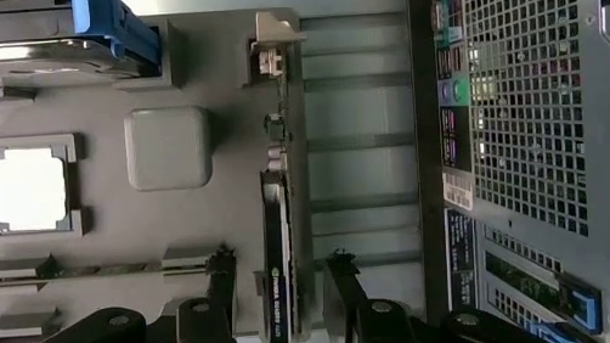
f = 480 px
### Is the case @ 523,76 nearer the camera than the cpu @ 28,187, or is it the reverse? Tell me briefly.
The case is closer to the camera.

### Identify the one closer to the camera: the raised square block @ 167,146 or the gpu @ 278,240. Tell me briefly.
The closer one is the raised square block.

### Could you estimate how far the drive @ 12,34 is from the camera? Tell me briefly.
About 15.5 centimeters.

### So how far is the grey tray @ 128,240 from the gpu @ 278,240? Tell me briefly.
Around 12.0 centimeters.

